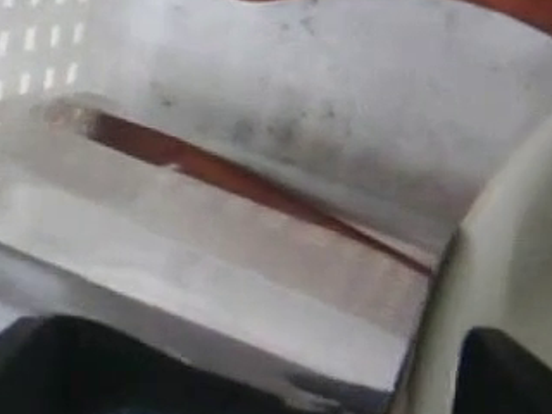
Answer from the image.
Q: The shiny steel cup located at <166, 256> is how far from the camera?
A: About 13.3 cm.
Q: Report the depth value at point <168, 87>.
A: About 17.7 cm.
Q: Depth reading at point <304, 112>?
A: About 16.8 cm.
Q: What is the range offset of point <114, 26> behind point <250, 271>?
A: About 4.1 cm.
Q: For the log: distance between point <204, 80> and the shiny steel cup located at <166, 256>?
A: About 5.2 cm.
Q: Looking at this photo, what's the depth of point <295, 111>?
A: About 16.9 cm.
Q: Camera-to-point <204, 80> range?
A: About 17.3 cm.
